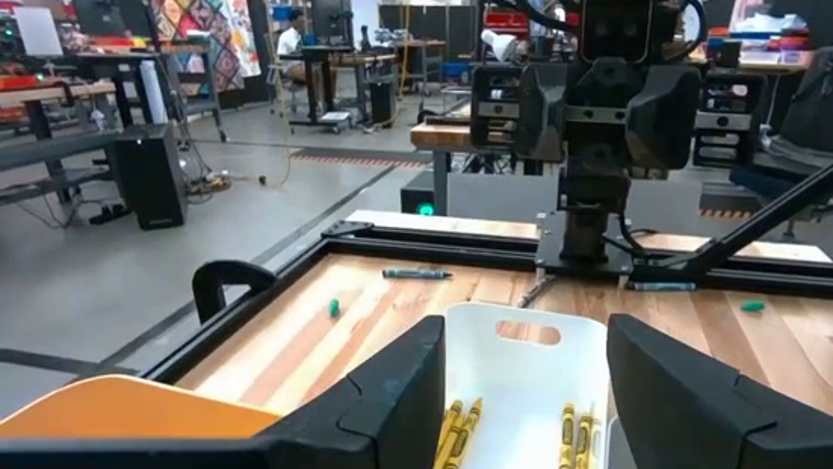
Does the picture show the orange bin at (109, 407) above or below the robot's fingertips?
Below
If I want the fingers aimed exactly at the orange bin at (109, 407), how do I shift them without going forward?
Left: 0.269 metres / down: 0.156 metres
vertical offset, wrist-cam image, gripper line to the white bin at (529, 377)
Down: 0.197 metres
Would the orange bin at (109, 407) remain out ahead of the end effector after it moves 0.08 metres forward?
Yep
